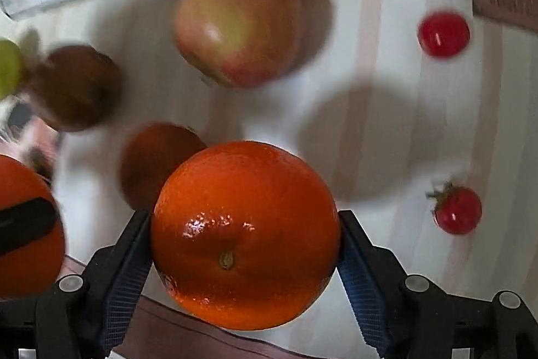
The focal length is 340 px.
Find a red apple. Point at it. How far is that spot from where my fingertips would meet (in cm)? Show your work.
Where the fingertips would meet: at (245, 223), depth ≈ 12.9 cm
Red apple: at (240, 17), depth ≈ 14.7 cm
Forward = object depth − fingertip depth = 14.7 − 12.9 = 1.8 cm
Right of the fingertips ≈ -0.2 cm
Down from the fingertips ≈ -8.7 cm
Straight-line distance = √(forward² + right² + down²) = √(1.8² + (-0.2)² + (-8.7)²) = 8.9 cm
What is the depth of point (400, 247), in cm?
17.2
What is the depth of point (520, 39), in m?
0.150
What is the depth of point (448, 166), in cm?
16.5
